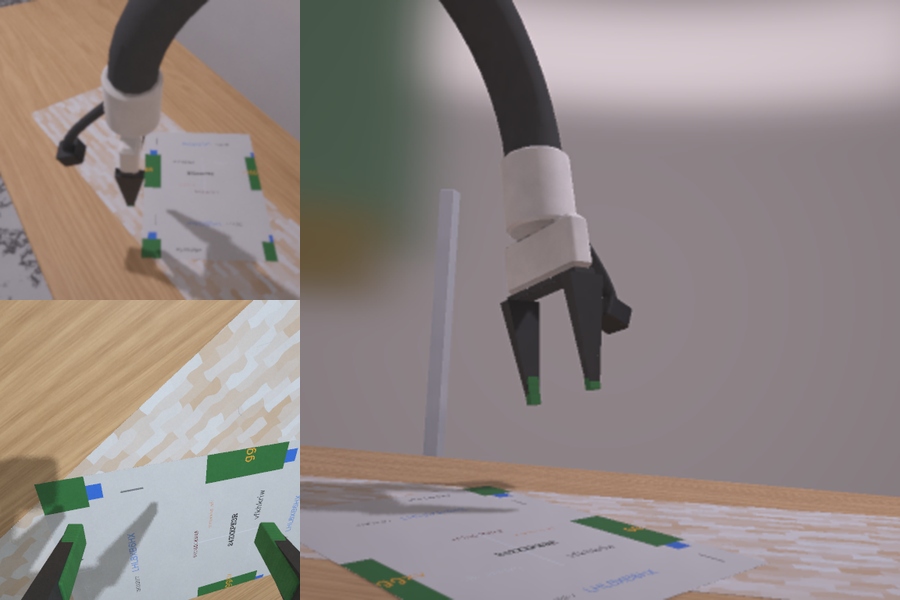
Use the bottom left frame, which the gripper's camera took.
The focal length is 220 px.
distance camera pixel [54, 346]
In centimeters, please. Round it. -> 13cm
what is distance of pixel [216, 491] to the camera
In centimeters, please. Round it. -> 21cm
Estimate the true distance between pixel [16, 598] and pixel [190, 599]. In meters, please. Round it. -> 0.20m
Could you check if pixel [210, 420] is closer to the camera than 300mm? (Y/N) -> Y
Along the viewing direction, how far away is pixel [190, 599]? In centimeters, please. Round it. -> 28cm
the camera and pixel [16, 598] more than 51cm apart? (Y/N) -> N
